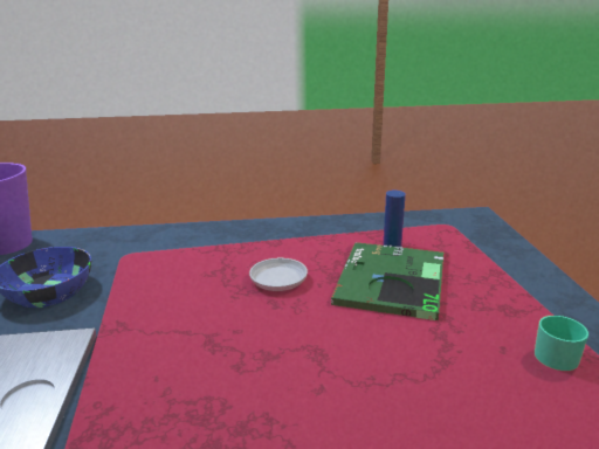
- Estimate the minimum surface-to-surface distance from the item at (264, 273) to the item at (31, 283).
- 0.18 meters
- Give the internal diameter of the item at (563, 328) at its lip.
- 0.04 meters
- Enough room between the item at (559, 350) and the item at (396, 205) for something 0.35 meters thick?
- no
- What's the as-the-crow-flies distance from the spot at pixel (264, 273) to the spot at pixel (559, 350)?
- 0.32 meters
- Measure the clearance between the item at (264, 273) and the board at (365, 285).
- 0.04 meters
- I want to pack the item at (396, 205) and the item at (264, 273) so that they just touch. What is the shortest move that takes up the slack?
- 0.12 meters
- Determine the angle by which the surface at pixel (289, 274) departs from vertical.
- 88°
